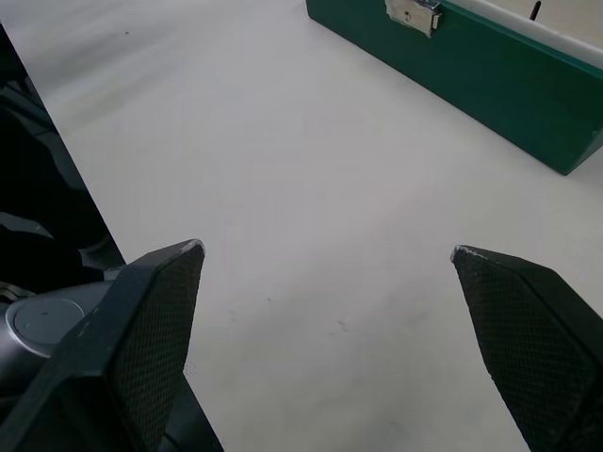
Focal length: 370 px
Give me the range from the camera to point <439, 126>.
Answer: 8.5 in
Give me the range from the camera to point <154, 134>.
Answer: 10.0 in
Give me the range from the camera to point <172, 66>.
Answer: 11.5 in
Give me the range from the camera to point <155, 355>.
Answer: 2.7 in
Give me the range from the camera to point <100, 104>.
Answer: 11.2 in
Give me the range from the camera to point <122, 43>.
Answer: 12.8 in
